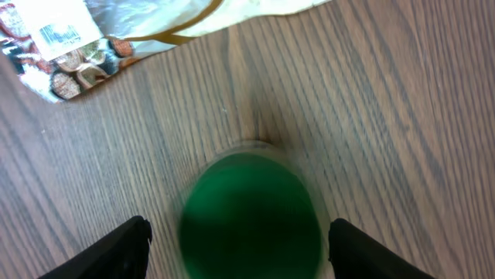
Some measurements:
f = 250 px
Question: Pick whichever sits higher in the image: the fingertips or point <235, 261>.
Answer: The fingertips.

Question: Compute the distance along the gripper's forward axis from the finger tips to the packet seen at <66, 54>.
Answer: 9.4 cm.

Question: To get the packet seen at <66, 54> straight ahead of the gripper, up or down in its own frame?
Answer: Up.

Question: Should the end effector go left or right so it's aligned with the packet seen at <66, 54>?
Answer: Left.

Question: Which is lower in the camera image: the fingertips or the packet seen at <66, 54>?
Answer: The fingertips.

